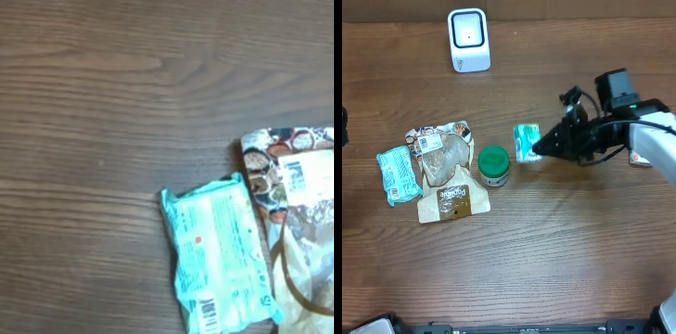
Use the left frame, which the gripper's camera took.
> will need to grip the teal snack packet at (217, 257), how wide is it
6.9 cm
